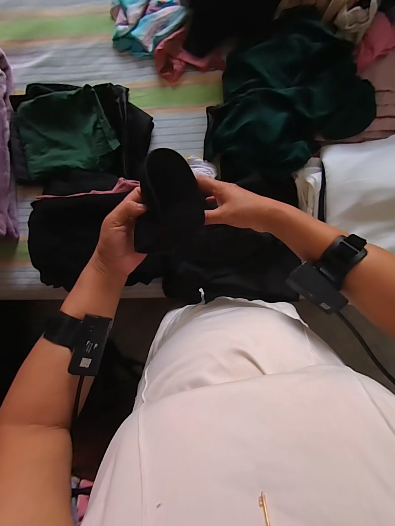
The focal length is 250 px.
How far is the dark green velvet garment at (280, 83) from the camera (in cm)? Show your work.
Edge pixels: (204, 144), (354, 53)
Physical span ≈ 41.8 cm
Apparent span = √((354 − 204)² + (144 − 53)²) = 175 px
Depth = focal length × physical span / apparent span = 250 × 41.8 / 175 = 59.7 cm
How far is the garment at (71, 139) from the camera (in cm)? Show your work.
Edge pixels: (10, 143), (119, 143)
Physical span ≈ 28.6 cm
Apparent span = 119 − 10 = 109 px
Depth = focal length × physical span / apparent span = 250 × 28.6 / 109 = 65.6 cm
